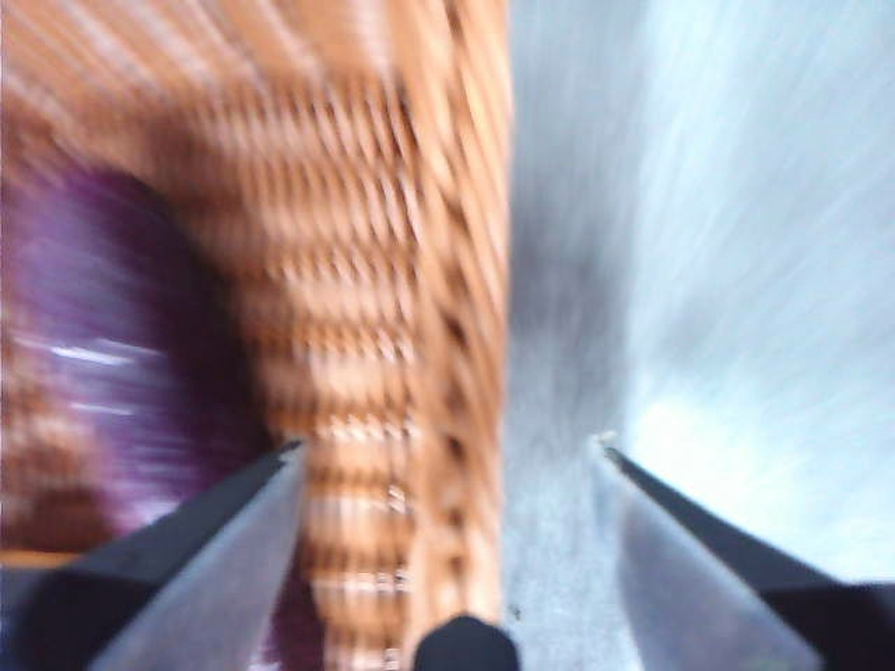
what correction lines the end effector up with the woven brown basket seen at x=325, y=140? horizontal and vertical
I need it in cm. left: 3.7, up: 5.9
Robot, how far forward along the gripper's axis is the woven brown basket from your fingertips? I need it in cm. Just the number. 6.9
